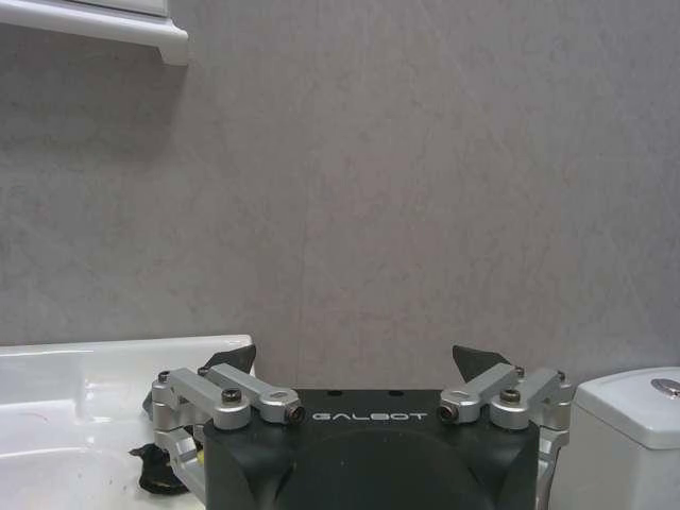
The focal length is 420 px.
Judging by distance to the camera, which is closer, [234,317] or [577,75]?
[234,317]

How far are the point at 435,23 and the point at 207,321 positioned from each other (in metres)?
0.55

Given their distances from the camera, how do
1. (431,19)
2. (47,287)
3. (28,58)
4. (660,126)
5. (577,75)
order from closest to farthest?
1. (28,58)
2. (47,287)
3. (431,19)
4. (577,75)
5. (660,126)

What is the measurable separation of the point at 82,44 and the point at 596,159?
83.7cm

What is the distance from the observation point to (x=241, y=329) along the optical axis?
62.7 cm

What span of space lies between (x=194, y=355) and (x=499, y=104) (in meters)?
0.61

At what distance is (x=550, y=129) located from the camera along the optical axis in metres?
0.72

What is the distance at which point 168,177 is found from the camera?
54.6 cm

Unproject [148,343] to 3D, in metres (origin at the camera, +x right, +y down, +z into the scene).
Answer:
(-0.259, 0.119, 0.571)

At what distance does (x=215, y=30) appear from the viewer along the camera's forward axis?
1.715 ft

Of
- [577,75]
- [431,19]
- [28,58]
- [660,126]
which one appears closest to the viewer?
[28,58]

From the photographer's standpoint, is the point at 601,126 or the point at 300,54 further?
the point at 601,126

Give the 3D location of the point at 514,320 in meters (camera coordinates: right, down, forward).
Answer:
(0.344, 0.121, 0.794)

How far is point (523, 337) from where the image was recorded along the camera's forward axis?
811 millimetres

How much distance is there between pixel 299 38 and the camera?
0.56m

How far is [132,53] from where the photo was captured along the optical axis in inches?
19.68

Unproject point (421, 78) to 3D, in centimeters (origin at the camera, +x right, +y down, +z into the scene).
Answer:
(13.0, -27.1, 62.3)

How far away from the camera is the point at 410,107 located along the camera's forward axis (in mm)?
629

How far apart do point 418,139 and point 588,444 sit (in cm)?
71.0

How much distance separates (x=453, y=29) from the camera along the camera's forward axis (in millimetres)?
621

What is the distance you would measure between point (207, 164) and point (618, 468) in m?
0.91

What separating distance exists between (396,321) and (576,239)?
397 millimetres

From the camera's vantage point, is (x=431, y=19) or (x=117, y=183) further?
(x=431, y=19)
